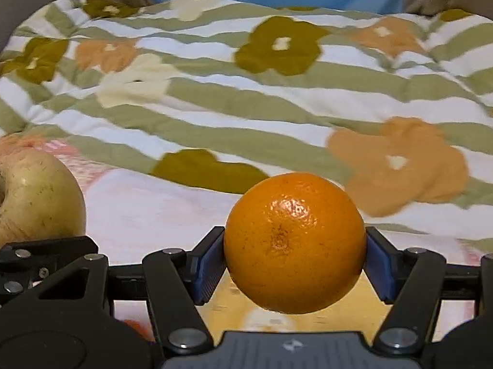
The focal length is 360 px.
Q: Looking through the camera, which side of the orange at x=295, y=238 does the apple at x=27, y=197 sit on, left or right?
[a] right
[b] left
A: b
Q: Poking the apple so it drifts toward the orange at x=295, y=238: left or right side, as the camera sees it?
[a] right
[b] left
A: b
